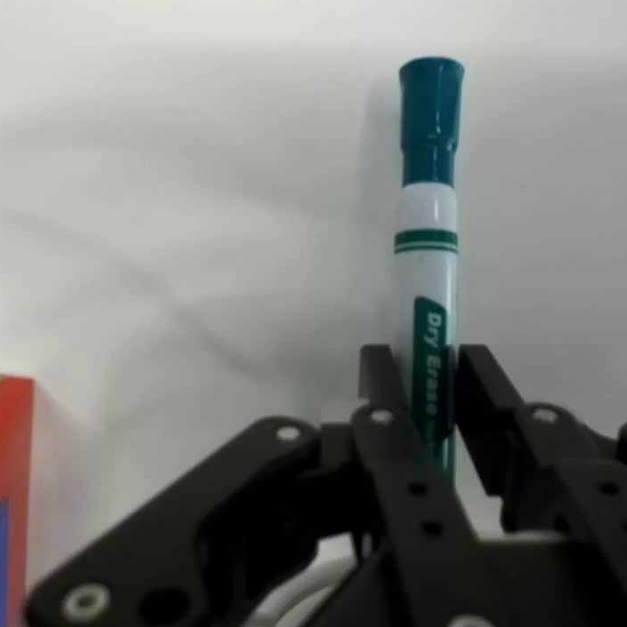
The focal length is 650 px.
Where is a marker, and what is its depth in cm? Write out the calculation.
Position in the image: (427, 74)
Opposite edges: (394, 265), (456, 267)
Span in pixels = √((456 - 394)² + (267 - 265)²) = 62 px
Physical span ≈ 1.7 cm
Depth = focal length × physical span / span in pixels = 650 × 1.7 / 62 = 17.8 cm
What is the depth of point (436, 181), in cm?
17.8
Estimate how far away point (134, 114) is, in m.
0.216
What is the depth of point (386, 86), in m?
0.219
